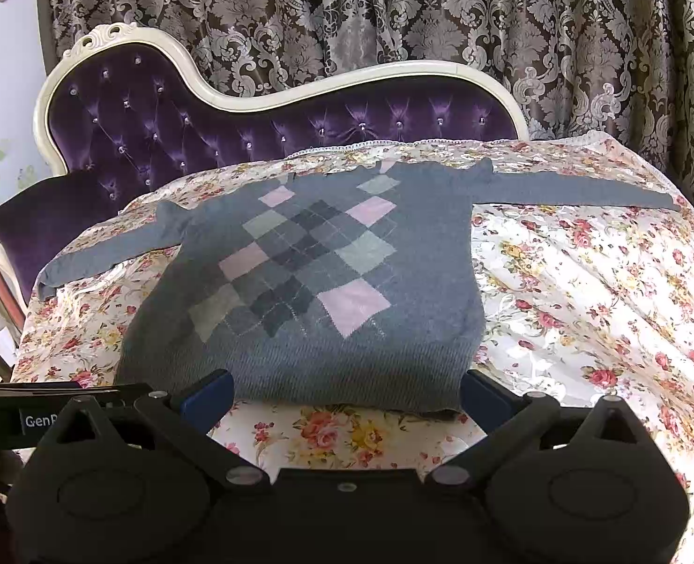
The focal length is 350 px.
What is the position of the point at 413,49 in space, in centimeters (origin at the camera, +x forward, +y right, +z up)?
(70.6, 15.9, 56.4)

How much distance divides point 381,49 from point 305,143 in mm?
293

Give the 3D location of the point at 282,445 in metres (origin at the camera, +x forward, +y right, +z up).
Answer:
(0.200, -0.040, -0.102)

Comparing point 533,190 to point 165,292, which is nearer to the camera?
point 165,292

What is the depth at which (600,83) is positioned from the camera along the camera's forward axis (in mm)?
565

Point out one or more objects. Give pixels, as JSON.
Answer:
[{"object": "floral cloth", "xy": [578, 313]}]

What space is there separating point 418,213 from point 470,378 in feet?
1.11

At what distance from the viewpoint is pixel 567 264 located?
0.34 m

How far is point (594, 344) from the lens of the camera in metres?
0.23

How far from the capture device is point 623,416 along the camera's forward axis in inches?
2.54

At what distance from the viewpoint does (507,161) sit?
1.882 ft

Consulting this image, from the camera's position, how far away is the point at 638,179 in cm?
47.8

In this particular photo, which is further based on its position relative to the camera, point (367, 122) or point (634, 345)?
point (367, 122)

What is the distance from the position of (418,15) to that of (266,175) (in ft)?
1.73

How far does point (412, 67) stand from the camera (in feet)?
2.27

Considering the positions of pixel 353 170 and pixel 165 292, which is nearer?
pixel 165 292

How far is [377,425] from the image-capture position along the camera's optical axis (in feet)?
0.67

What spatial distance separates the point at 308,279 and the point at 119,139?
781 mm
